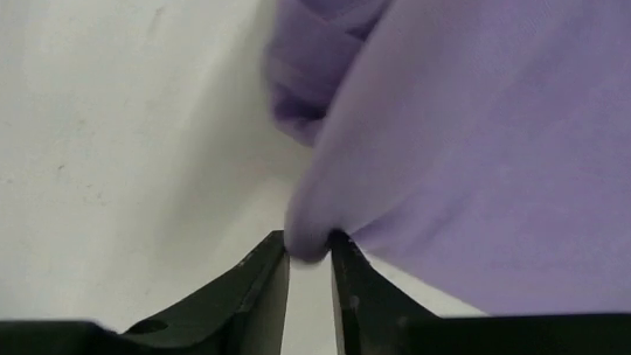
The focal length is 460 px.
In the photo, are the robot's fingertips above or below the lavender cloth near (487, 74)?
Below
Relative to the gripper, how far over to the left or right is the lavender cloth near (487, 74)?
Right by 5.9 cm
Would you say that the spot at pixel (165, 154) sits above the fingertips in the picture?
Yes
